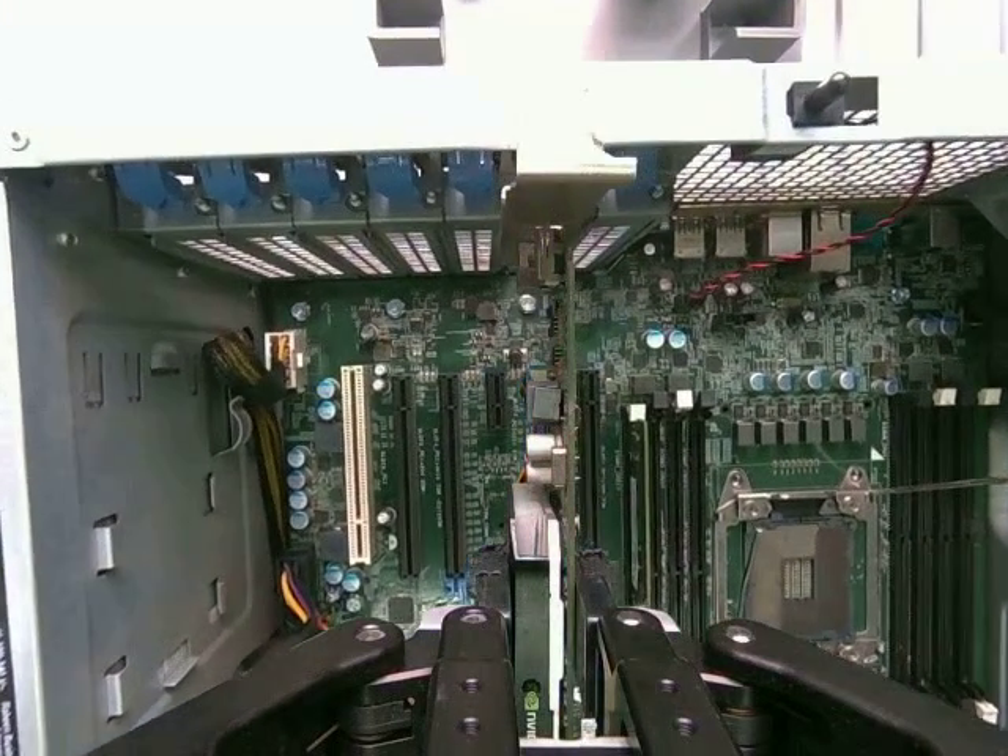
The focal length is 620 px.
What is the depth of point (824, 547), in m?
0.28
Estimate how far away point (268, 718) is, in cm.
8.0
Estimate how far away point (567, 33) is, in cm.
28.5
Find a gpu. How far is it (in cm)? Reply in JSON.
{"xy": [542, 522], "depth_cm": 14.3}
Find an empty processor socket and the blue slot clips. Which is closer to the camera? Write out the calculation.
Empty processor socket: at (794, 561), depth ≈ 28.2 cm
Blue slot clips: at (314, 181), depth ≈ 15.4 cm
Compare the depths: 15.4 < 28.2
Closer to the camera: blue slot clips
